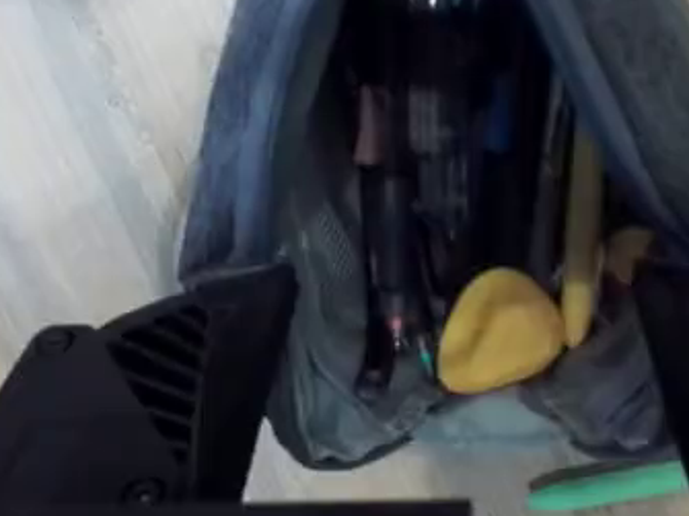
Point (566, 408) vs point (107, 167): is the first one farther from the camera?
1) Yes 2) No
2

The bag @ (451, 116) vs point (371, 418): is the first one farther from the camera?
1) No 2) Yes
1

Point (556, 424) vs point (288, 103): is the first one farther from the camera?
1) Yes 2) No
1

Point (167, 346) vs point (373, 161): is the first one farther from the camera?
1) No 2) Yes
1

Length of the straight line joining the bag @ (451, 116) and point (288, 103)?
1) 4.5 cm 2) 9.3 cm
1

